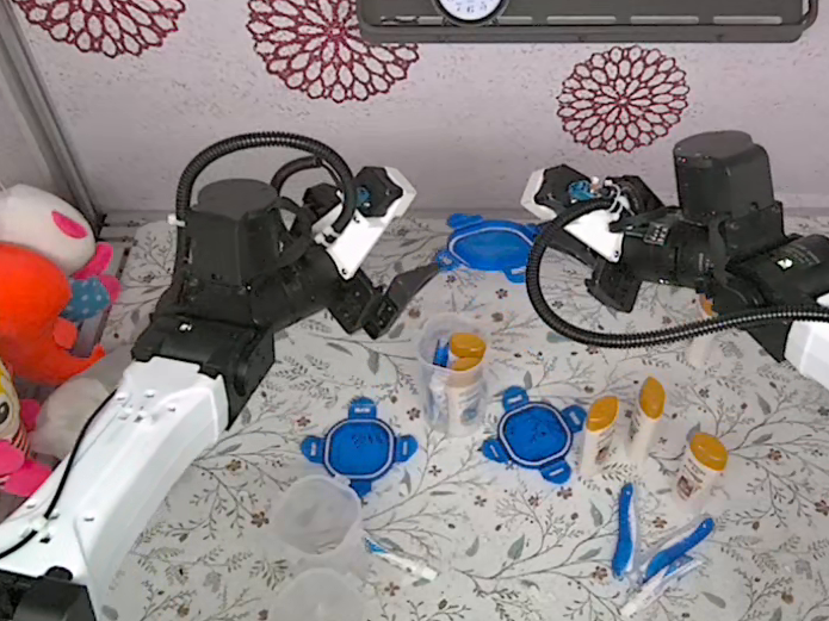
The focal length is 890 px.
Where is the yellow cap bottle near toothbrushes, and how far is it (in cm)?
(654, 392), 92.3 cm
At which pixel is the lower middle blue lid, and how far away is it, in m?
(538, 435), 1.020 m
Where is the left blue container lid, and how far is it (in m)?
(363, 448), 1.012 m
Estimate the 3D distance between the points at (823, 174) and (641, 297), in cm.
63.8
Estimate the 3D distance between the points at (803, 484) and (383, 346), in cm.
51.4
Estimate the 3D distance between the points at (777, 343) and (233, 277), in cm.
38.1
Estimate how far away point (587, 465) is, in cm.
96.7
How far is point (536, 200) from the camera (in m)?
0.680
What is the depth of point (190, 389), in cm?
57.0
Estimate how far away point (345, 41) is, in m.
1.075
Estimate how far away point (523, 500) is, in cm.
96.9
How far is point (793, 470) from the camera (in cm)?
99.3
